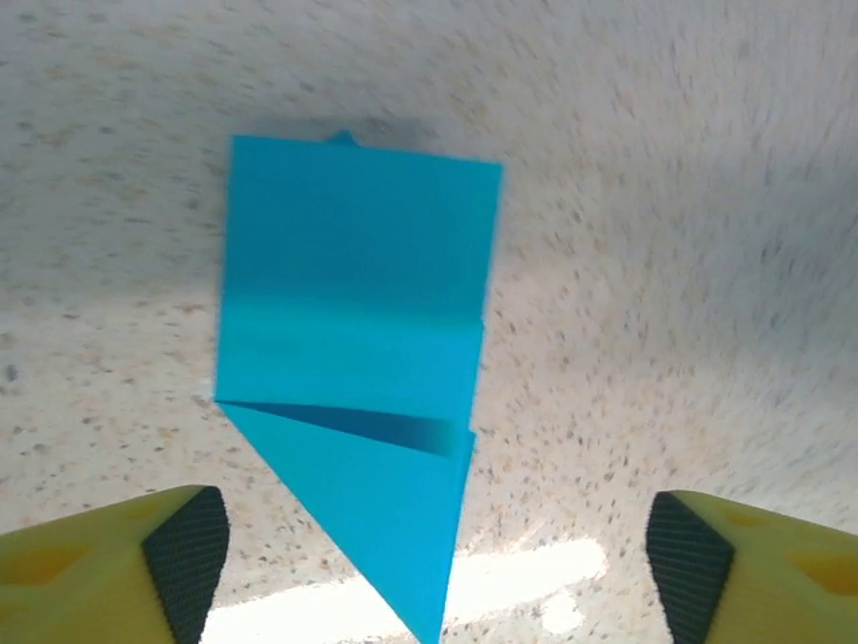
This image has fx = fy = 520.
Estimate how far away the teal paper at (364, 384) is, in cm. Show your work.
Physical size: about 9.6 cm
Edges: (217, 370), (472, 396)
Size in pixels = sqrt((472 - 217)^2 + (396 - 370)^2) = 256 px
Distance from the camera = focal length * physical size / size in pixels = 520 * 9.6 / 256 = 19.5 cm
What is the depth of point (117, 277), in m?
0.187
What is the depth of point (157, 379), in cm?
18.9
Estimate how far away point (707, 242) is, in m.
0.238
